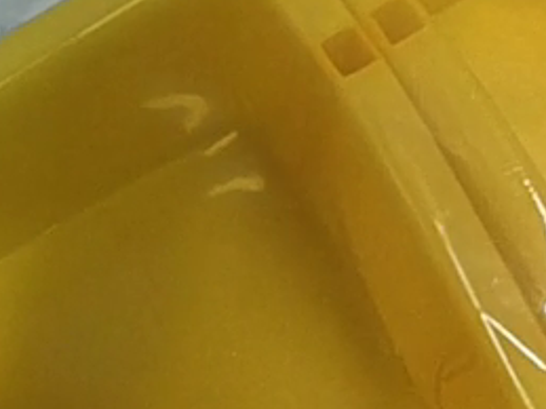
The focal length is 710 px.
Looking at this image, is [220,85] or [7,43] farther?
[220,85]

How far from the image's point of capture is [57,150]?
0.465 feet

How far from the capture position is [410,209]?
10.5 centimetres

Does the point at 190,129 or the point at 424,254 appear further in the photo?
the point at 190,129

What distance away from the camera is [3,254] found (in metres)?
0.18

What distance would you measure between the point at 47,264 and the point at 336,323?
0.250 ft

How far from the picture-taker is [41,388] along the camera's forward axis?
172 mm

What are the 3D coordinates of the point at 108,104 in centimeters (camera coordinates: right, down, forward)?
(-3.2, -2.0, 13.6)

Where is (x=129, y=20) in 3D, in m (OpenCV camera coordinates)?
(-0.023, -0.031, 0.115)

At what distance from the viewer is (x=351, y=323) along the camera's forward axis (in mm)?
175

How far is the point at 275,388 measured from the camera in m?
0.17

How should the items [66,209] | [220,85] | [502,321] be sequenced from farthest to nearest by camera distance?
1. [66,209]
2. [220,85]
3. [502,321]

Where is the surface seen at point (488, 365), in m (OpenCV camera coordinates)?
(0.033, 0.023, 0.102)

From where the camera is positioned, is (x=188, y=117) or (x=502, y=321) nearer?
(x=502, y=321)

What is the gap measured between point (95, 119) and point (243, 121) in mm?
51

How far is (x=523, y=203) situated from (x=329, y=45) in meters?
0.04

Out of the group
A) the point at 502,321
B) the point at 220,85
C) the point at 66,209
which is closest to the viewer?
the point at 502,321

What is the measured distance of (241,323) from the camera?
6.92 inches

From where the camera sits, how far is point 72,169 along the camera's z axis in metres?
0.15

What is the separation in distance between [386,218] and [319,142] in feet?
0.09

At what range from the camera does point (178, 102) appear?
5.97 inches

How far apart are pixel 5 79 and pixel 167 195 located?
0.250ft
